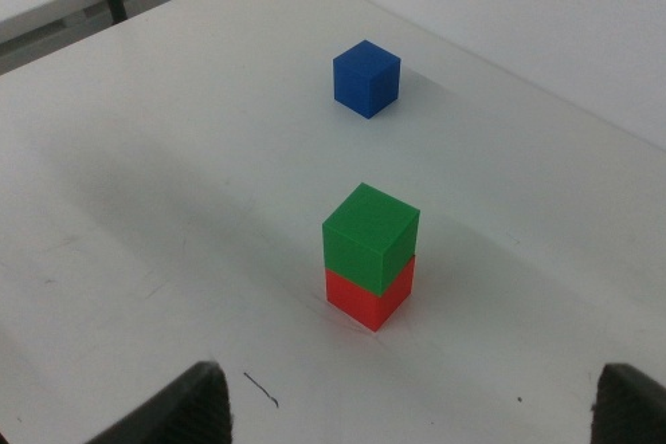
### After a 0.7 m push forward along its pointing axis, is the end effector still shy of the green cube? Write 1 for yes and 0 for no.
0

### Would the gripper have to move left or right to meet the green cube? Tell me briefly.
To center on the green cube, the arm must translate left.

